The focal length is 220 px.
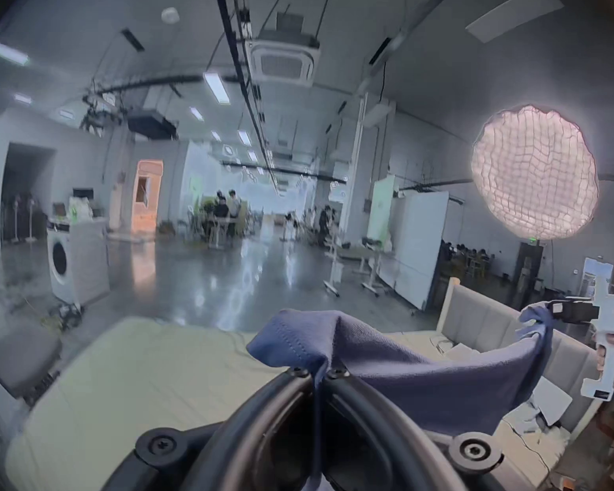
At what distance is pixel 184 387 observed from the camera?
614 mm

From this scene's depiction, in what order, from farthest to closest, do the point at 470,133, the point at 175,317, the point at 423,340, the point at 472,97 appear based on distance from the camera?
the point at 470,133 → the point at 472,97 → the point at 175,317 → the point at 423,340

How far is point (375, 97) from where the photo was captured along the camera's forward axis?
533.3cm

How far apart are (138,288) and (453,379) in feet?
10.58

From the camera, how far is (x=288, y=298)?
2952 millimetres

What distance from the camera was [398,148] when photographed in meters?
6.66

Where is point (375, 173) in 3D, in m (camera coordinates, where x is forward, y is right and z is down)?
(6.121, 1.961, -2.135)

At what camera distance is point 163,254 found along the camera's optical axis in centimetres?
404.7

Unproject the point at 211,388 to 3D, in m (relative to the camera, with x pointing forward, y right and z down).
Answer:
(0.644, -0.351, 0.497)

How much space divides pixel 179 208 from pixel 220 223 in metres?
1.64

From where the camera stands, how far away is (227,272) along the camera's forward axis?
12.194ft

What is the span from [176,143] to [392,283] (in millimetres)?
7203

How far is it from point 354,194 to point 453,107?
4.07 metres

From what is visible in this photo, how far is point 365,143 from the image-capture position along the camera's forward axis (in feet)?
19.66

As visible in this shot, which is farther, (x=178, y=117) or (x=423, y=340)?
(x=178, y=117)

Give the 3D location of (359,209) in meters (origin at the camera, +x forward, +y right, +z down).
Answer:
(6.202, 1.477, -1.039)

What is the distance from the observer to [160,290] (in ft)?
8.08

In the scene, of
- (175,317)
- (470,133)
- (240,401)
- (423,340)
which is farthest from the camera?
(470,133)

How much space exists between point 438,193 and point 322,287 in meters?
2.34

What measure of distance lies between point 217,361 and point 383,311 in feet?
8.38

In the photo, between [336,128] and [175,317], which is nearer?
[175,317]

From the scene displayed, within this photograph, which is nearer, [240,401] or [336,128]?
[240,401]

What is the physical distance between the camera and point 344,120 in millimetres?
6608
